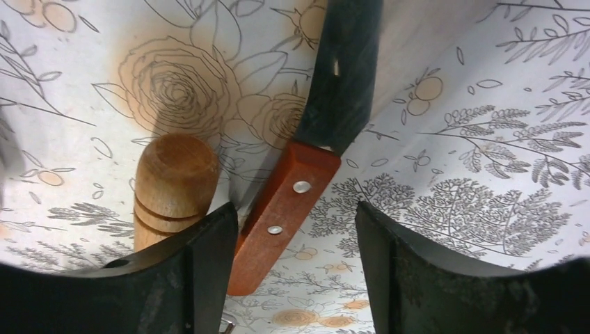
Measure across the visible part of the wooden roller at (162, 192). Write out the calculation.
Actual span ~ 2.7 cm
Opposite edges: (134, 191), (212, 196)
Span in pixels = sqrt((212 - 134)**2 + (196 - 191)**2) = 78 px
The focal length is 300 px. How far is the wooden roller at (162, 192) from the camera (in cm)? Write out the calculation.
Distance from the camera = focal length * actual span / span in pixels = 300 * 2.7 / 78 = 10.4 cm
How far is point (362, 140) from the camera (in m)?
0.124
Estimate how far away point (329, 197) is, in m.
0.149
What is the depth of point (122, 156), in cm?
12.4
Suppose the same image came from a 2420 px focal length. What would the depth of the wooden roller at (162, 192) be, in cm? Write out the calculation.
Distance from the camera = focal length * actual span / span in pixels = 2420 * 2.7 / 78 = 83.8 cm
